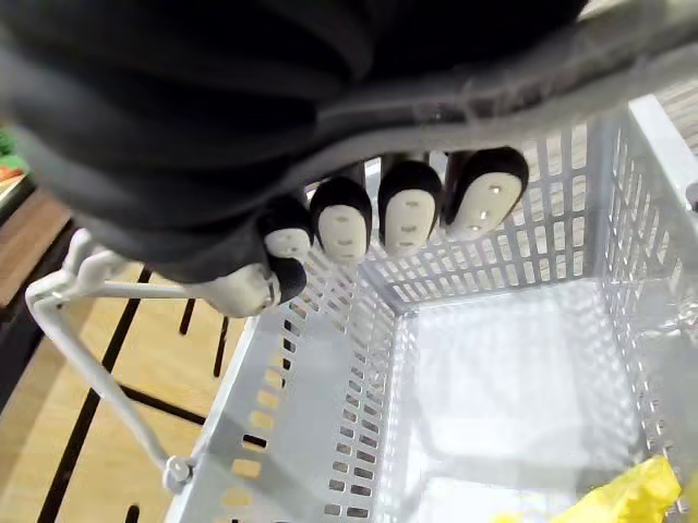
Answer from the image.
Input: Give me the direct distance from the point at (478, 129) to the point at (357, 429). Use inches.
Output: The point at (357, 429) lies at a distance from the point at (478, 129) of about 11.4 inches.
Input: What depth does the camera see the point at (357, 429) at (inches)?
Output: From where the picture was taken, the point at (357, 429) is about 11.7 inches away.
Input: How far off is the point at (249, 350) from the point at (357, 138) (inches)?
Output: In the real scene, the point at (357, 138) and the point at (249, 350) are separated by 7.2 inches, point to point.
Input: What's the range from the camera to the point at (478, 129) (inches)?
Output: In camera coordinates, the point at (478, 129) has a depth of 2.4 inches.
